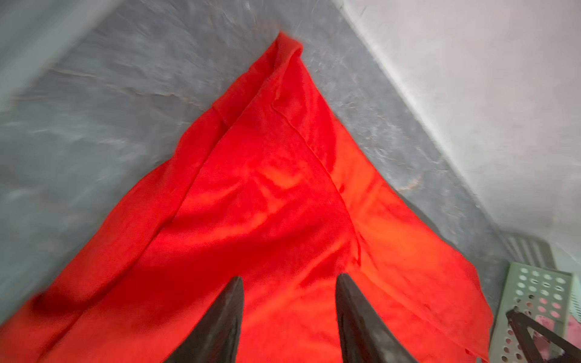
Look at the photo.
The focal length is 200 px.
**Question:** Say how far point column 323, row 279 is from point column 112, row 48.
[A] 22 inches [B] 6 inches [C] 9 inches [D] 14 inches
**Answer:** C

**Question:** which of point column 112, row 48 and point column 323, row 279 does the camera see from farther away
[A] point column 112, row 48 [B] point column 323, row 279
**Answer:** B

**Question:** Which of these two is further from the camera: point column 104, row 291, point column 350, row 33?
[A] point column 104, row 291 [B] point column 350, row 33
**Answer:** B

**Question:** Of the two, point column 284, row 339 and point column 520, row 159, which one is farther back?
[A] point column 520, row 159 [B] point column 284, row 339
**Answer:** A

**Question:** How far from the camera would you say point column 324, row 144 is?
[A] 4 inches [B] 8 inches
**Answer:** B

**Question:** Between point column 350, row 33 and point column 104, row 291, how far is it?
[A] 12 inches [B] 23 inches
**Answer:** A

